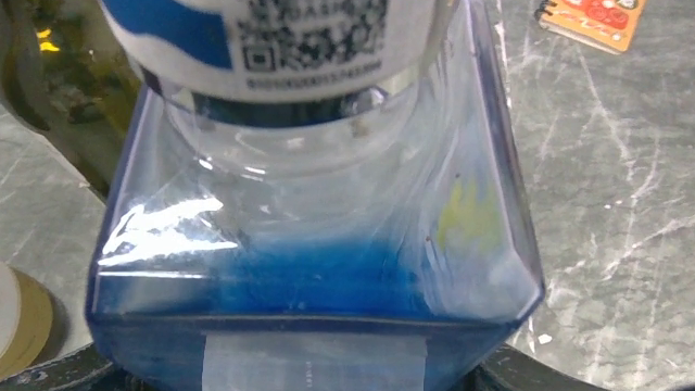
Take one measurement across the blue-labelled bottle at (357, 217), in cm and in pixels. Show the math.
Physical size: about 6.2 cm
Opposite edges: (105, 217), (529, 217)
Size in the image = 529 - 105 = 424 px
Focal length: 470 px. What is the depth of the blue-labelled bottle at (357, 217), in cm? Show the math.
Distance from the camera = focal length * physical size / size in the image = 470 * 6.2 / 424 = 6.9 cm
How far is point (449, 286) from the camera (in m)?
0.061
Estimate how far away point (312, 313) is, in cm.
6.0
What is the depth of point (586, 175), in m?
0.372
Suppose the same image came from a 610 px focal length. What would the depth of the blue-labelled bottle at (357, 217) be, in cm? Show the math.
Distance from the camera = focal length * physical size / size in the image = 610 * 6.2 / 424 = 8.9 cm
